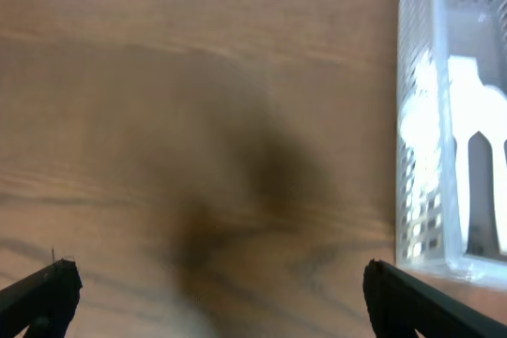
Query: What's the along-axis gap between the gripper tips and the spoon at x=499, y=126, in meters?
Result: 0.206
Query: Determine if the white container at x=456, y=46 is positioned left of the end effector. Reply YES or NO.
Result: NO
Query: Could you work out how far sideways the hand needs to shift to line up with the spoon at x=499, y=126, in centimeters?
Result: right by 26.7
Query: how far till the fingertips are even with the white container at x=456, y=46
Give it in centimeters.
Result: 28.4
